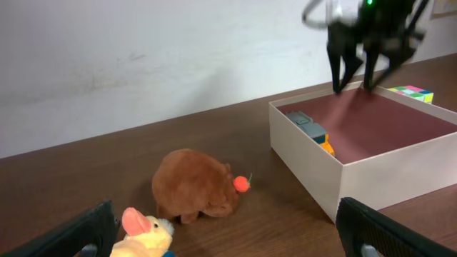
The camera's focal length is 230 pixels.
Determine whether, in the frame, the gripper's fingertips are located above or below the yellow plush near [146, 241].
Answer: above
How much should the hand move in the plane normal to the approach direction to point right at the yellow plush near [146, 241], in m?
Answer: 0.086 m to the left / 0.140 m down
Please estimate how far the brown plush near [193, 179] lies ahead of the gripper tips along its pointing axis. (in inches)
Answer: 6.2 in
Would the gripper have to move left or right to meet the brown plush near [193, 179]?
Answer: left
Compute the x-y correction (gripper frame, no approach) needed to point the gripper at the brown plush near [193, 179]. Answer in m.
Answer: 0.044 m to the left / 0.108 m down
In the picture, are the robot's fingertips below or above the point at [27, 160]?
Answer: below
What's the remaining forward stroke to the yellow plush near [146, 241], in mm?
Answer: 94 mm
